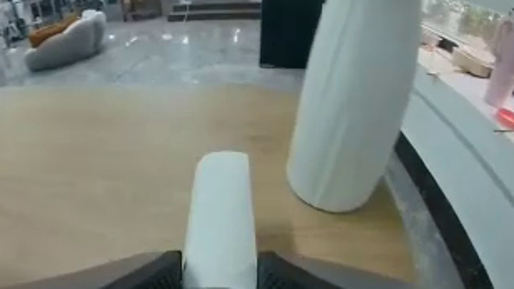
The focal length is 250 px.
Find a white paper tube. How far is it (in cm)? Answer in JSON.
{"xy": [219, 243], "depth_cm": 11.4}
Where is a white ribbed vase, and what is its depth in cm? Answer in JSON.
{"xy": [364, 55], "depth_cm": 14.4}
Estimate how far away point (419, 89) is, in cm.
75.8
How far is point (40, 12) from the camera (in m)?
3.90
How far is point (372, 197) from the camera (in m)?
0.23
